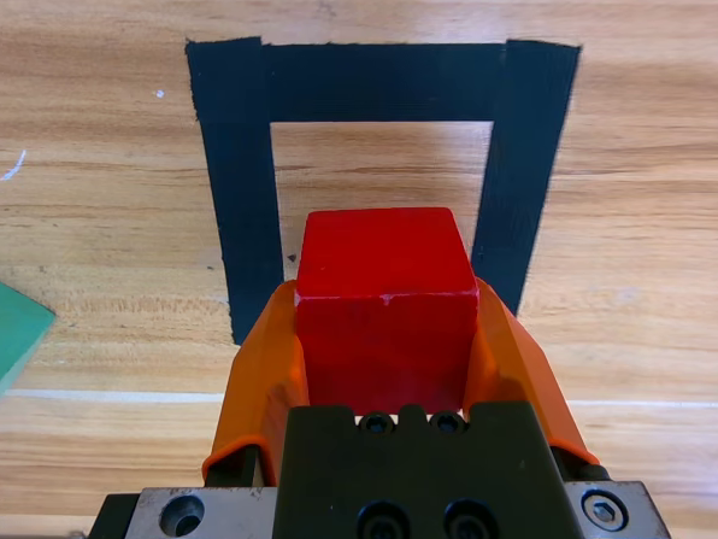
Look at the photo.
> Compute the depth of the red cube at pixel (384, 302) in camera coordinates. No need to be exact.
~105 mm.
> Is the black tape square at pixel (240, 181) more than 68 mm from where the picture was taken? Answer yes or no.
Yes.
> In this picture, how far from the camera is the surface at (486, 376)? No need to be exact.
~104 mm.
> What's the distance between the red cube at pixel (384, 302) and the black tape square at pixel (240, 181)? No need to be exact.
~65 mm.
